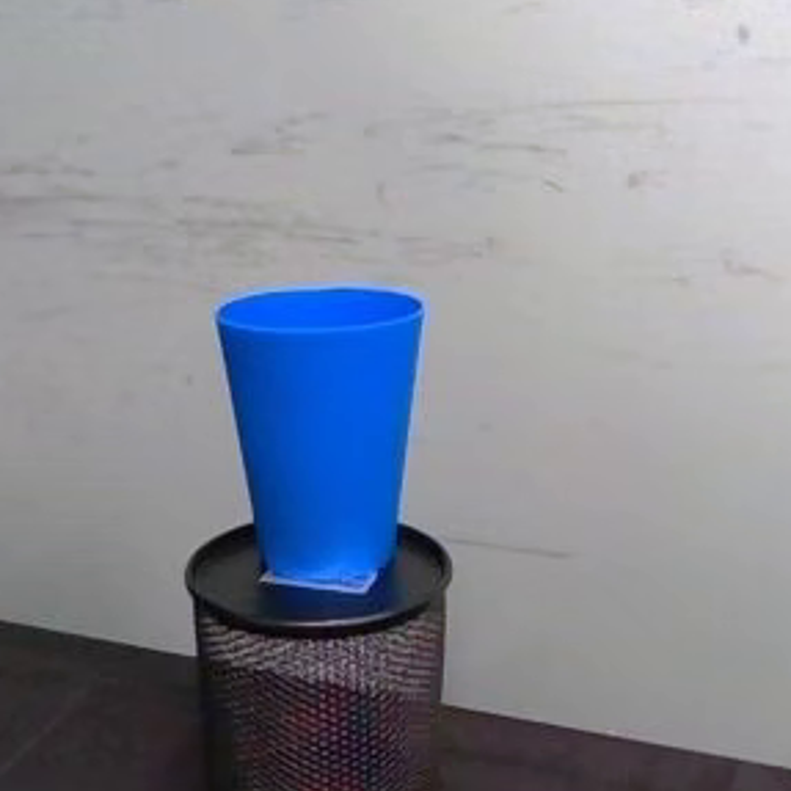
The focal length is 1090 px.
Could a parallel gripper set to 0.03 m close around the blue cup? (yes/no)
no

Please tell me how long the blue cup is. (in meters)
approximately 0.10 m

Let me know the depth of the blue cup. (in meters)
approximately 0.30 m

